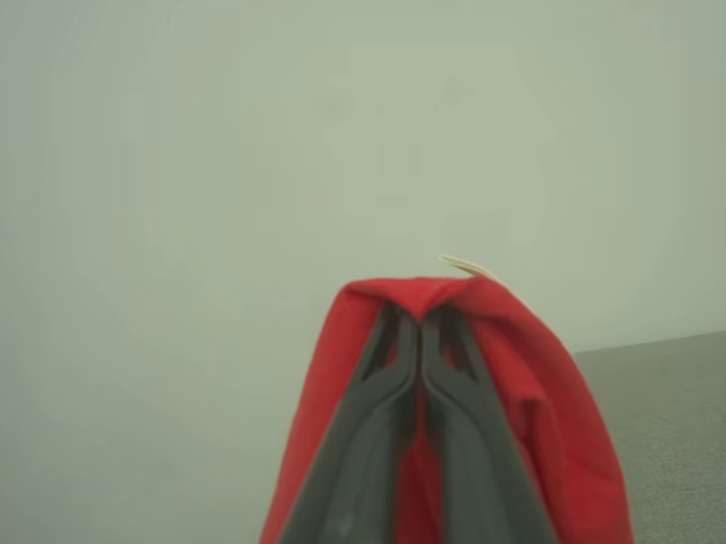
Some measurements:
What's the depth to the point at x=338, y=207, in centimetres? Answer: around 63.1 centimetres
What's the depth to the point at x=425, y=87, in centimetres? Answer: around 58.4 centimetres
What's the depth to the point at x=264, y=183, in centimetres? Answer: around 63.3 centimetres
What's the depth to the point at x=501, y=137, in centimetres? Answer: around 58.7 centimetres
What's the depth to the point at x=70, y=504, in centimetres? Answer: around 78.3 centimetres
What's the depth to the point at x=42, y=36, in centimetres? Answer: around 61.0 centimetres
